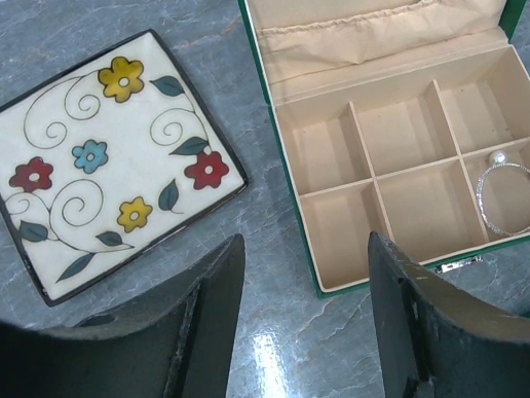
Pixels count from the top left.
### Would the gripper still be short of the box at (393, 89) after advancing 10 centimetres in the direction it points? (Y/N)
Y

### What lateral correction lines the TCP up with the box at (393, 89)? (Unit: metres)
Right: 0.081 metres

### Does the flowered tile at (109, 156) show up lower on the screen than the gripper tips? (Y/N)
N

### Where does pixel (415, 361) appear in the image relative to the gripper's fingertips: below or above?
Below

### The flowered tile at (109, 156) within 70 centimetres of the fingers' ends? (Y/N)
Y

